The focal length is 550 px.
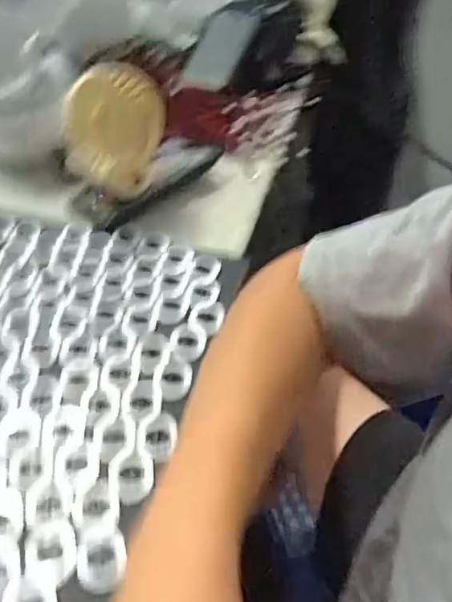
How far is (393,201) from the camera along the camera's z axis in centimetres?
152.7

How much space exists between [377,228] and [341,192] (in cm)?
116.4

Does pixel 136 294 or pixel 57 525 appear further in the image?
pixel 136 294

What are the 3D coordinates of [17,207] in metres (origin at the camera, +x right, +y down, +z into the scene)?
(-0.222, -0.100, 0.585)

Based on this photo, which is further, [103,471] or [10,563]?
[103,471]

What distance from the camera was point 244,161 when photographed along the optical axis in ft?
2.083

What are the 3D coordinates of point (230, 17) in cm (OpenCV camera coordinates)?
(0.7, -39.9, 76.8)

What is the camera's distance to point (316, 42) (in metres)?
0.914

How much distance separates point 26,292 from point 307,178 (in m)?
1.017

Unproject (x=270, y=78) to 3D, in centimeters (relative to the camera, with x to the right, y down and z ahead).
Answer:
(6.1, -30.4, 74.7)

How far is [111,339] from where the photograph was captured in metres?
0.433

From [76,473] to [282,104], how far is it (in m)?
0.537

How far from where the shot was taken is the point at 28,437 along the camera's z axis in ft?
1.212

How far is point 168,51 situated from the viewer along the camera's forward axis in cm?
74.6

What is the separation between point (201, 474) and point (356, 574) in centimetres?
23.9

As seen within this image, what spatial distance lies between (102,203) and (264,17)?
16.85 inches

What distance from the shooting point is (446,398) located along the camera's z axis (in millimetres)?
368

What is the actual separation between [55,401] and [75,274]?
13.6 centimetres

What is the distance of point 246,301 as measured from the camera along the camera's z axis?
35.9 cm

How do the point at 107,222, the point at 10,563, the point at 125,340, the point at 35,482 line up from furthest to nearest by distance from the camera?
the point at 107,222, the point at 125,340, the point at 35,482, the point at 10,563

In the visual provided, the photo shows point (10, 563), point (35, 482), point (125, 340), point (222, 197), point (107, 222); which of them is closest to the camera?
point (10, 563)

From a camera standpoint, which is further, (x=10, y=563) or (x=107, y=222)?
(x=107, y=222)

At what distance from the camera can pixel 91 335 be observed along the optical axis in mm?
439
